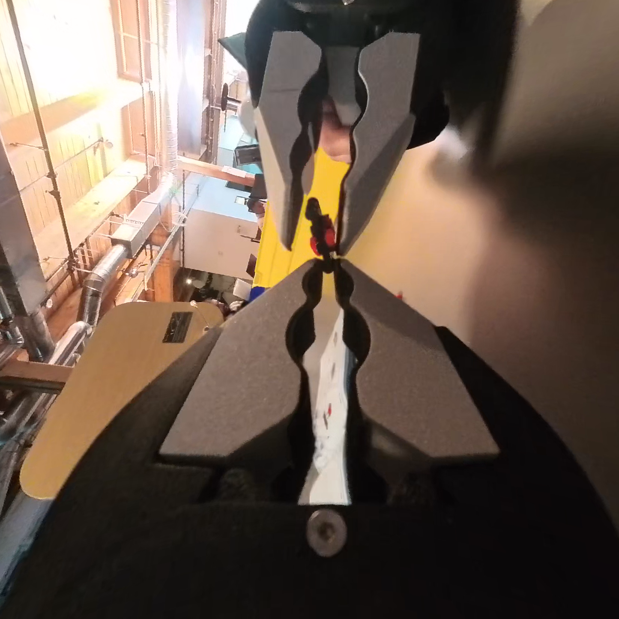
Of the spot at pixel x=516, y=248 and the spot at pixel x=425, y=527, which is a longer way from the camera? spot at pixel x=516, y=248
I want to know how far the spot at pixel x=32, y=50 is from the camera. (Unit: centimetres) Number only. 346
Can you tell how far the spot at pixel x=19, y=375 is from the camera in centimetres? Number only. 296
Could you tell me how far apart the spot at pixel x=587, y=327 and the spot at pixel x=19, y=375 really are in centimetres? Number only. 376
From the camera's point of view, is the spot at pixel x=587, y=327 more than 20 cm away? No
